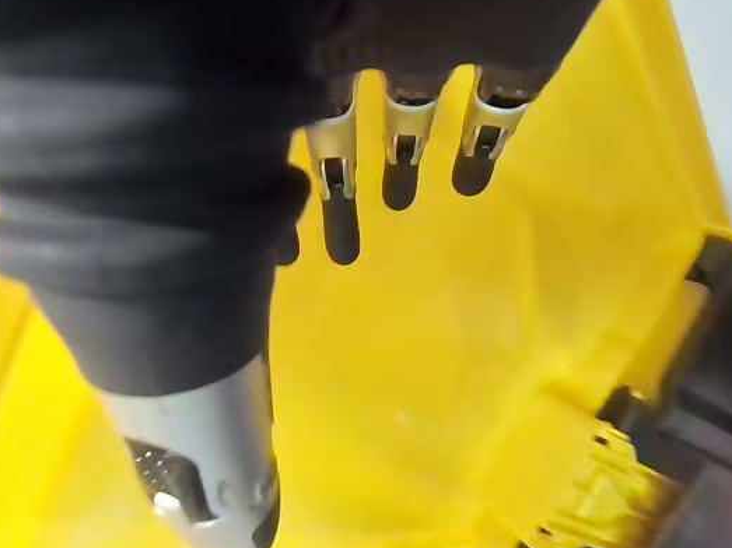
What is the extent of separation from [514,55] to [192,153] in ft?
0.198

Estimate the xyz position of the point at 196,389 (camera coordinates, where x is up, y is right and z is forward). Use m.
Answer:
(-0.016, -0.023, 0.055)

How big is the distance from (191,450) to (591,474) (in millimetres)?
296

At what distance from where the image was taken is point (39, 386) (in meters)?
0.154

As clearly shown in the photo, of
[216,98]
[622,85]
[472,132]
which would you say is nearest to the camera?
[216,98]

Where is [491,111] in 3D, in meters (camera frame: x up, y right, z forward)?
(0.047, 0.036, 0.130)

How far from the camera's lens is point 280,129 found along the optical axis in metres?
0.055

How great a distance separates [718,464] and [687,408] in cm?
5.0

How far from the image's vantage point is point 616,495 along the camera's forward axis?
0.910 feet

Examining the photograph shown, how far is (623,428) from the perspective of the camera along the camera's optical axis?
0.915ft

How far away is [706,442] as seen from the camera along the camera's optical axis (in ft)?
0.938

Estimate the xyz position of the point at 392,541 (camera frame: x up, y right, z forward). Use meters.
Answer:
(-0.162, 0.016, 0.245)

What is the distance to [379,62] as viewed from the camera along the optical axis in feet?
0.242

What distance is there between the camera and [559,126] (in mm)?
249

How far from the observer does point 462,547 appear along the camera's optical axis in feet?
0.858

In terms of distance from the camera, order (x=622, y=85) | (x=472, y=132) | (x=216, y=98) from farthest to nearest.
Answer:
1. (x=622, y=85)
2. (x=472, y=132)
3. (x=216, y=98)

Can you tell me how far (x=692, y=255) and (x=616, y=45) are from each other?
149 millimetres

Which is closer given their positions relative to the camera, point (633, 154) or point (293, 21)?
point (293, 21)

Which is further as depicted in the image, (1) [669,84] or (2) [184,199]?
(1) [669,84]

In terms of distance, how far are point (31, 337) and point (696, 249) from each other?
37.9 cm

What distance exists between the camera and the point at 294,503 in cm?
21.5

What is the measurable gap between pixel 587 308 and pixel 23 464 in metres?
0.309

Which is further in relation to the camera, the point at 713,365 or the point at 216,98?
the point at 713,365
